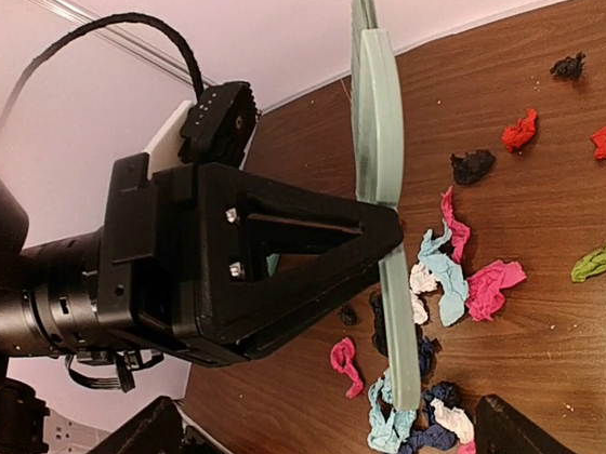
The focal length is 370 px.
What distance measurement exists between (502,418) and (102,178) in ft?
2.538

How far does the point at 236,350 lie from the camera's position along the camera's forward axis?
0.136m

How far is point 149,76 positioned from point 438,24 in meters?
0.628

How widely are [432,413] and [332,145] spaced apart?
0.448m

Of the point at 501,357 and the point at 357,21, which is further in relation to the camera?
the point at 501,357

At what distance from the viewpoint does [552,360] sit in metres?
0.259

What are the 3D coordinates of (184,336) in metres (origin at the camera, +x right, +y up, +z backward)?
(-0.038, -0.035, -0.109)

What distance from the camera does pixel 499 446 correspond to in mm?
70

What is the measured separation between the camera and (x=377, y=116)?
12.1 cm

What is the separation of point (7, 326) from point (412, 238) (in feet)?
1.325

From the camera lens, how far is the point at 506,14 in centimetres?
42.2

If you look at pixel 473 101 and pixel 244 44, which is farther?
pixel 244 44

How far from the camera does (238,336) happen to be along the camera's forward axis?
115 millimetres

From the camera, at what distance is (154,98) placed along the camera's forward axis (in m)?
0.764

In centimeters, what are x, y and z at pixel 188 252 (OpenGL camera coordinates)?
(-3.9, -0.9, -12.0)

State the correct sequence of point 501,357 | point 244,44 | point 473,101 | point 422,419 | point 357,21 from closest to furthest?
point 357,21 < point 501,357 < point 422,419 < point 473,101 < point 244,44

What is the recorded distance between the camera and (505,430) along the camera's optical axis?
2.69 inches

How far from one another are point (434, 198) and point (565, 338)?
0.740ft

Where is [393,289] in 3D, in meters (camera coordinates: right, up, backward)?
(0.034, -0.023, -0.134)

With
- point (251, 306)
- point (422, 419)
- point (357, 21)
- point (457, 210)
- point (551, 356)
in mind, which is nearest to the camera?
point (251, 306)

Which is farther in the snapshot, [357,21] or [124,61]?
[124,61]

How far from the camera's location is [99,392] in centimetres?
62.8
